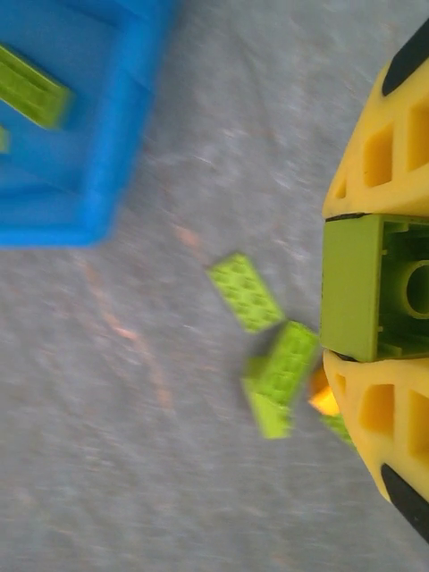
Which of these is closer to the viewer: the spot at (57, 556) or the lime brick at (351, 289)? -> lime brick at (351, 289)
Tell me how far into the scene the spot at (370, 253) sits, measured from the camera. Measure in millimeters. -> 68
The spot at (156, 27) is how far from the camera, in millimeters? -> 194
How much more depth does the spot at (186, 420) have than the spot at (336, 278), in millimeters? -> 274
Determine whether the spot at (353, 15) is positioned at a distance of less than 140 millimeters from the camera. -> No
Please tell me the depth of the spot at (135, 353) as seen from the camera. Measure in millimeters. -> 335
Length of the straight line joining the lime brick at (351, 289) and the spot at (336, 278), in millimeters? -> 5
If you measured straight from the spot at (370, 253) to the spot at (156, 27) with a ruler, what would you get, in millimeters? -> 197
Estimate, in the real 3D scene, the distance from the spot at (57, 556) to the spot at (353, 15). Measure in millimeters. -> 674
